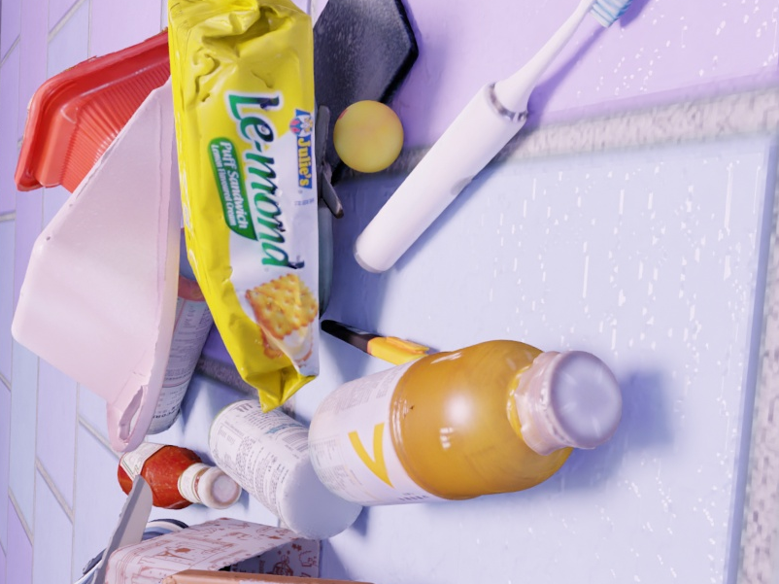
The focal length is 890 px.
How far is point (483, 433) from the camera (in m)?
0.38
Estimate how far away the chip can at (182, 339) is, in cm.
80.8
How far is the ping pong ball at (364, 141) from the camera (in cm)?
50.8
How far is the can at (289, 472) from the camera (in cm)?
59.2
